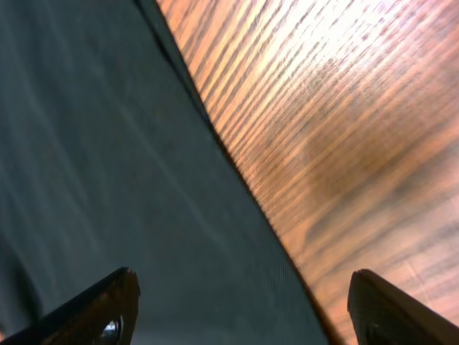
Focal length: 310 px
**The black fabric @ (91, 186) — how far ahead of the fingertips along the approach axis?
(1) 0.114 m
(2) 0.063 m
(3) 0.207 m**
1

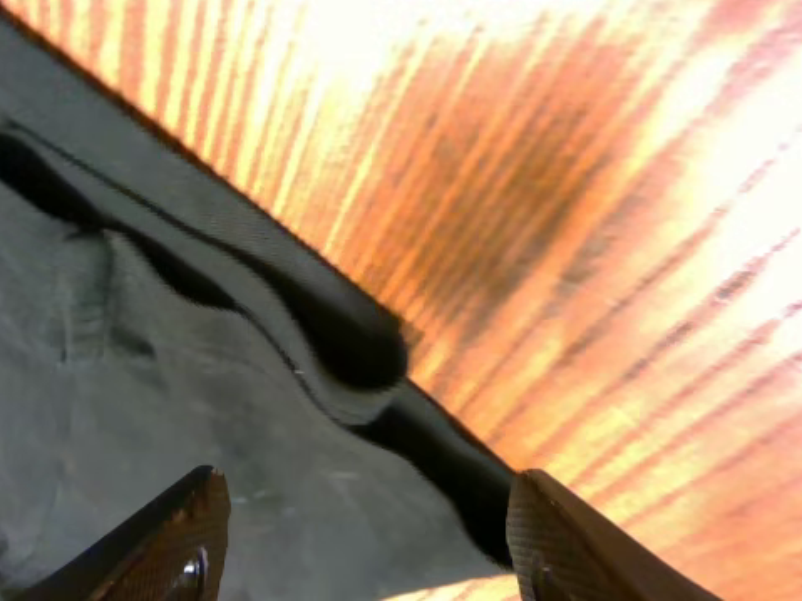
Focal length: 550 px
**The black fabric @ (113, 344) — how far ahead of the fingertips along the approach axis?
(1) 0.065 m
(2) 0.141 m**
1

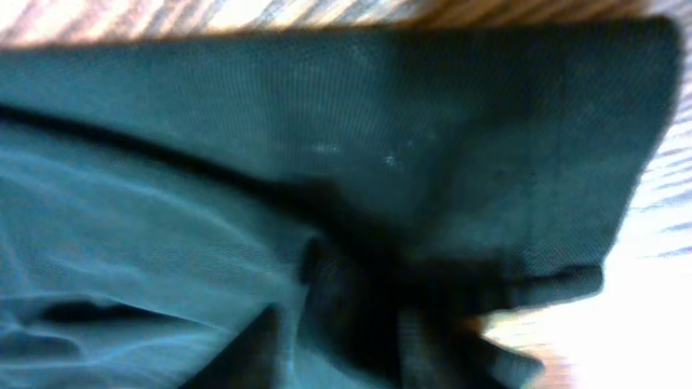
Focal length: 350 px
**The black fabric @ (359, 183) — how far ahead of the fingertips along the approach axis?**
0.008 m

